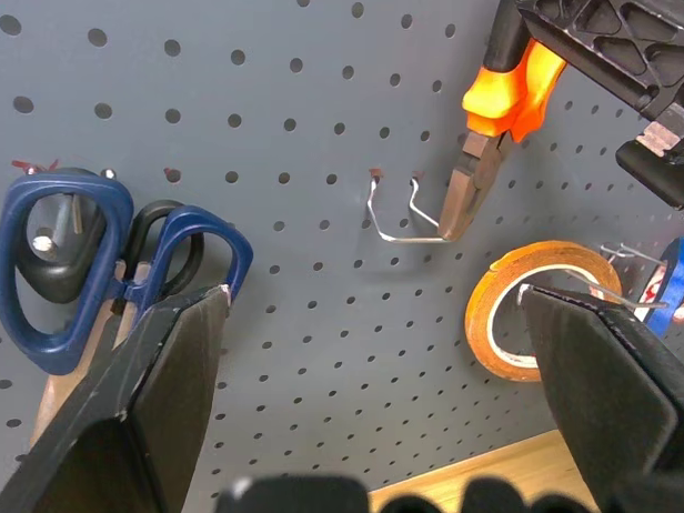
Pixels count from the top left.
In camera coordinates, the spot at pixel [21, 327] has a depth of 15.6 centimeters.
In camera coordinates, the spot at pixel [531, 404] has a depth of 41.6 centimeters.
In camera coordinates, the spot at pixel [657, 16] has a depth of 11.3 centimeters.
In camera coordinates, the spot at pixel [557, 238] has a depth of 31.4 centimeters.
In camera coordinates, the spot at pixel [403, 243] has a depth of 25.6 centimeters.
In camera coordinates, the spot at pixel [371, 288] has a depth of 26.1 centimeters.
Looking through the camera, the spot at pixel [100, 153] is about 16.8 centimeters away.
